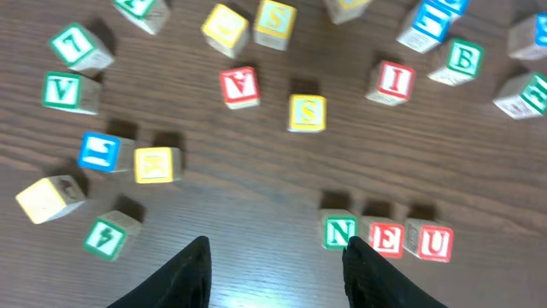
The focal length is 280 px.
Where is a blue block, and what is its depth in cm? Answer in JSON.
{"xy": [99, 150], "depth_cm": 23.7}
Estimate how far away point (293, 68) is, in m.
0.28
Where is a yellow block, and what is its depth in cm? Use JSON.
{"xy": [225, 26], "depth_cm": 24.3}
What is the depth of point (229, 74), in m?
0.24
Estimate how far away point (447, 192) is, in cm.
28.4
